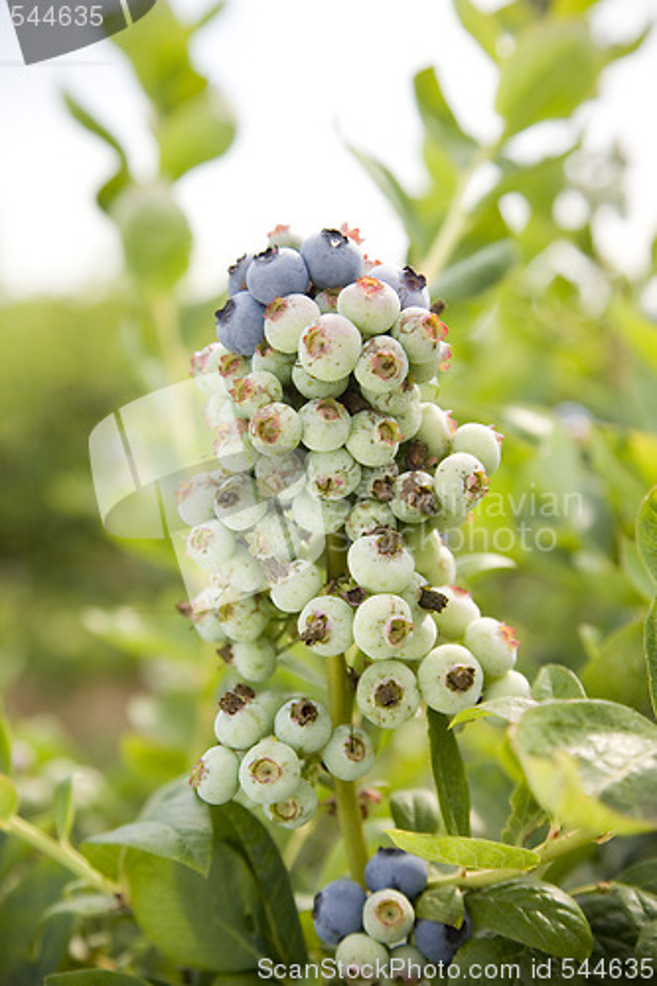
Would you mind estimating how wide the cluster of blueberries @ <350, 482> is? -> Roughly 52 mm
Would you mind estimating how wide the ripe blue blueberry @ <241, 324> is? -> Roughly 11 mm
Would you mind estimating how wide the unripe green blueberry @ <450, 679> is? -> Roughly 12 mm
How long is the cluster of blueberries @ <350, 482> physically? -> Roughly 101 mm
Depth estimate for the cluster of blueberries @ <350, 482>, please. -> Roughly 233 mm
